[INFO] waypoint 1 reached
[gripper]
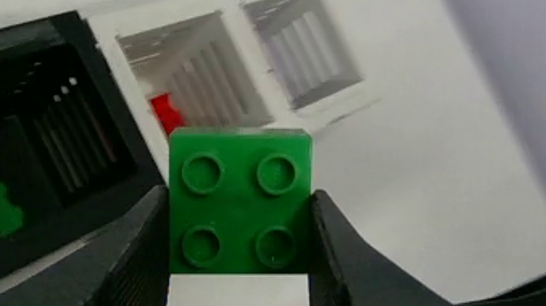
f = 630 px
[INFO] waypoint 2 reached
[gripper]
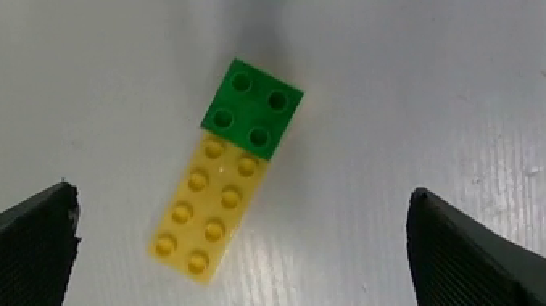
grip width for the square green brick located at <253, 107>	3 centimetres.
